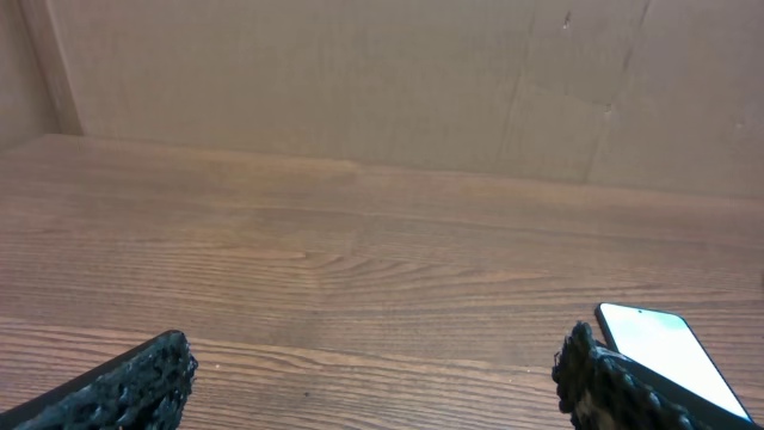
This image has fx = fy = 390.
Quick one: is the phone at (x=648, y=335) leftward of the tool tip? Write 1 for yes and 0 for no.
Answer: 0
Along the line the hand is pointing, how far ahead of the fingertips does the phone at (x=648, y=335) lie in centimeters?
Answer: 17.8 cm
